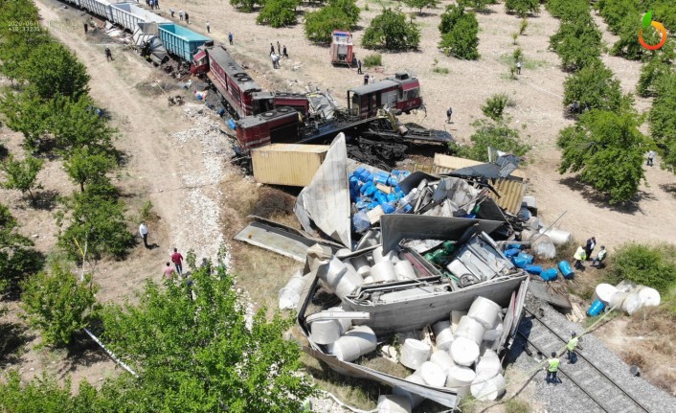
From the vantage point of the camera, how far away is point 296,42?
41.3 meters

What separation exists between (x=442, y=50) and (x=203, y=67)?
67.3ft

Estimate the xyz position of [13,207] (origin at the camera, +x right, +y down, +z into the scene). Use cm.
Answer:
(-1419, 4, 2116)

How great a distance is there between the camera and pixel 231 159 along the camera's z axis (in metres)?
24.6

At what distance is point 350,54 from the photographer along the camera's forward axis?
36.0 meters

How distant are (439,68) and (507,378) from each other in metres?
27.7

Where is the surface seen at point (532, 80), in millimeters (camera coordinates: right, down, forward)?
(14537, -9358, 36062)

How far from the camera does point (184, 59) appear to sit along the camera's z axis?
34531mm

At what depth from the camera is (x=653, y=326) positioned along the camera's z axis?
15.6 meters

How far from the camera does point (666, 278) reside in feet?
56.0

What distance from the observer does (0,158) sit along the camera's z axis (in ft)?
80.8

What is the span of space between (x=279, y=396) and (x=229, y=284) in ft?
8.65

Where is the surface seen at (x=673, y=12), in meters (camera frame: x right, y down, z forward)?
(31.22, -17.99, 44.97)

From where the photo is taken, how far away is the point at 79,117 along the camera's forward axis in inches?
915

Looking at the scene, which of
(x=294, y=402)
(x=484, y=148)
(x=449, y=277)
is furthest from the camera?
(x=484, y=148)

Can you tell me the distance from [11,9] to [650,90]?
48150 mm

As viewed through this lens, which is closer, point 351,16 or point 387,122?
point 387,122

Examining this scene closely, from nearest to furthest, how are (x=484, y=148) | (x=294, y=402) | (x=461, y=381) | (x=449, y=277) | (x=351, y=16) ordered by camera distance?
(x=294, y=402) < (x=461, y=381) < (x=449, y=277) < (x=484, y=148) < (x=351, y=16)

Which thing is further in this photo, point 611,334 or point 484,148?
point 484,148

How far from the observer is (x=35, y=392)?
33.1 feet

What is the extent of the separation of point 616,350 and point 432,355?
587 centimetres

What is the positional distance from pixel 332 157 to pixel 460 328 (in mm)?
8036
